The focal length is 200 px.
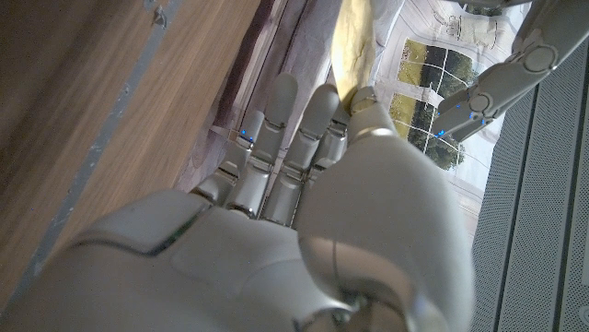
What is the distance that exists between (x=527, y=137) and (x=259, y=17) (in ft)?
5.025

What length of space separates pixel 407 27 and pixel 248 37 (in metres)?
0.485

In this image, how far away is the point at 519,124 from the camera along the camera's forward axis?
3.800ft

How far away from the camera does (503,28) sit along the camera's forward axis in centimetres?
66.2

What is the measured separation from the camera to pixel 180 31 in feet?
0.877

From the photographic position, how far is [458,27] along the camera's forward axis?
667 millimetres

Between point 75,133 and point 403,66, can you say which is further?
point 403,66

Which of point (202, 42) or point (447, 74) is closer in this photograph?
point (202, 42)

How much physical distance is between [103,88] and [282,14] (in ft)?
1.603

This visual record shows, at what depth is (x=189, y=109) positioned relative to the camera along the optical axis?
378 mm

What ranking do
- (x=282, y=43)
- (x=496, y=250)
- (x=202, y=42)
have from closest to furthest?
(x=202, y=42), (x=282, y=43), (x=496, y=250)

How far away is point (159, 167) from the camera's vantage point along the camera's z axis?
35.3 centimetres

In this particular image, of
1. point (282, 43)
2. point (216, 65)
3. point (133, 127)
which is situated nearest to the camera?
point (133, 127)

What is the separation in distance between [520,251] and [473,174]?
876 millimetres

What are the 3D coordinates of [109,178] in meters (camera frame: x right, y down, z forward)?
(-0.225, 0.006, 0.244)

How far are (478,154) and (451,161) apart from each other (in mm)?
122

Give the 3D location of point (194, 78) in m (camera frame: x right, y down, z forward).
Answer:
(-0.178, -0.149, 0.351)

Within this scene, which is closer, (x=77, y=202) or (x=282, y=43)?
(x=77, y=202)

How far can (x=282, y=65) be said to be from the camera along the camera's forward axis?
1.701 ft

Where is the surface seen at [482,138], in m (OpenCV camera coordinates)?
(0.594, -0.102, 0.659)

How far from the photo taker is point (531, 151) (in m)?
1.135

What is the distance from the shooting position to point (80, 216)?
0.729ft

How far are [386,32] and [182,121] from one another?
60.1cm
